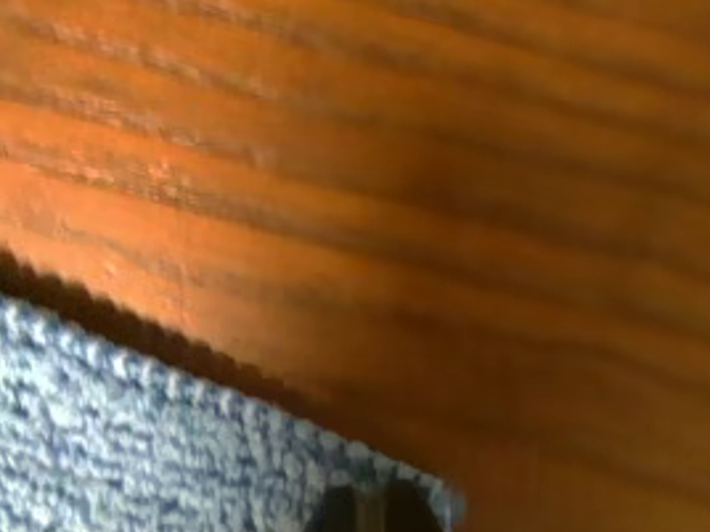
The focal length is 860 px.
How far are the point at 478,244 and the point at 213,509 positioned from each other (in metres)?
0.043

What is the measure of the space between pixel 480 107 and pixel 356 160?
0.048 feet

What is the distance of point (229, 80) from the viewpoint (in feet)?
0.302

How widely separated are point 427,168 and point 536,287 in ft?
0.059

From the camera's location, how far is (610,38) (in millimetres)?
91

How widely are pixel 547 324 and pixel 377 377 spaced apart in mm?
20

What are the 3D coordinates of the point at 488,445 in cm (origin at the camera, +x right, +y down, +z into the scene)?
(1.5, 2.0, 9.8)

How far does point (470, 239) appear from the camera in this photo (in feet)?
0.310

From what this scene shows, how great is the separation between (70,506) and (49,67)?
1.96 inches

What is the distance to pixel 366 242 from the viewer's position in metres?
0.095

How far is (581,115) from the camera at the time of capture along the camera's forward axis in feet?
0.302

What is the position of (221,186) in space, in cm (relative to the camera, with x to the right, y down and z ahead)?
(-1.5, -0.9, 9.4)

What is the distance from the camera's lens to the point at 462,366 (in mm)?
97

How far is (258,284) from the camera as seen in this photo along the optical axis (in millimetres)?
96

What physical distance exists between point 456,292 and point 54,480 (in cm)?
5.1

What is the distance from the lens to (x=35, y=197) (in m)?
0.094

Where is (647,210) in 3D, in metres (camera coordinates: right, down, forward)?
(0.032, -0.006, 0.094)

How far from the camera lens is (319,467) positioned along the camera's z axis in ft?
0.323
